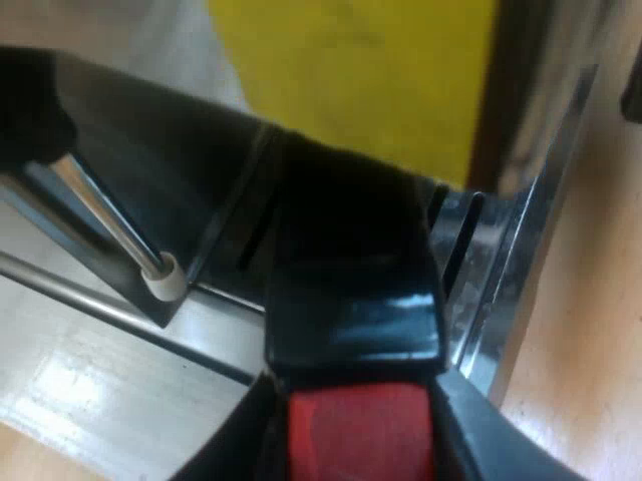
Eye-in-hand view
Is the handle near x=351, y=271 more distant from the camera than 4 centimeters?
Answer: Yes
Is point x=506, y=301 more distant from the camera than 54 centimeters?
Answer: No
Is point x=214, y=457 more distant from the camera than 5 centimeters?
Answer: Yes
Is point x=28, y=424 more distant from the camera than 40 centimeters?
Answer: No
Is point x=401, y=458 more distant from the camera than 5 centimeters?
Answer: Yes
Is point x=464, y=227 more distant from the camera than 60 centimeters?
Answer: No
